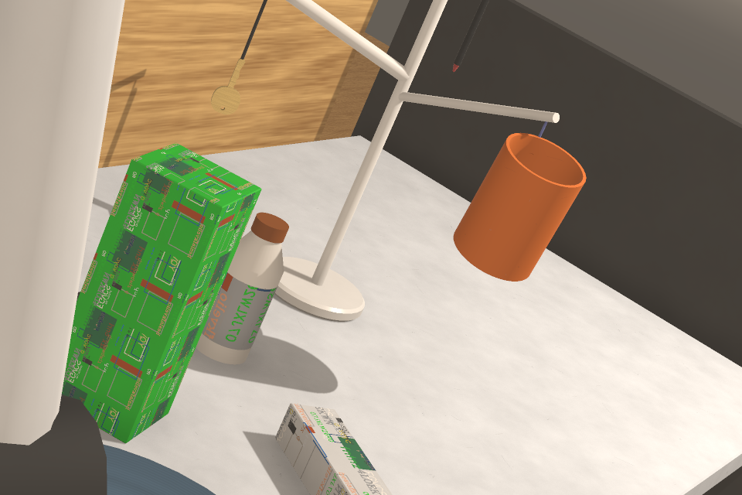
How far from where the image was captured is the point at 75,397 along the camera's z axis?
1.321 m

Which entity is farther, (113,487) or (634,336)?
(634,336)

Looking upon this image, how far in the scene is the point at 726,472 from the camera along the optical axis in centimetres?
178.9

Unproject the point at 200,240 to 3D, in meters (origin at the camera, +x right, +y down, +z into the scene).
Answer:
(-0.123, -0.005, 1.258)

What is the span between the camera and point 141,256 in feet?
4.187

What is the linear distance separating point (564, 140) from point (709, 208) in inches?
7.81

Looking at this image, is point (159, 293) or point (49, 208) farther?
point (159, 293)

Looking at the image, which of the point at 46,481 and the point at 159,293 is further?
the point at 159,293

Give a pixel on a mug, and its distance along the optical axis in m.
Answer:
[519,206], 1.463 m

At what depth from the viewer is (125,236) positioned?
1277 mm

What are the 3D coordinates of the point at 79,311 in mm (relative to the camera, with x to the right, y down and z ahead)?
(-217, 48, 1303)

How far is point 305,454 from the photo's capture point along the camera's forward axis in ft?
4.507

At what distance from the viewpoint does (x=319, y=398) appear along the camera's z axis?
1.519 meters

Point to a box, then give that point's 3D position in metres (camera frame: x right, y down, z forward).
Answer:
[154, 286], at (-0.159, 0.029, 1.278)

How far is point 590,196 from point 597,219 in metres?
0.028

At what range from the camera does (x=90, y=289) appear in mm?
1296

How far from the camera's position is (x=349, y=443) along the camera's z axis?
1.385 meters

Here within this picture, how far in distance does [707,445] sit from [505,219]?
1.469ft

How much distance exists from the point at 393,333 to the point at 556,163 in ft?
0.949
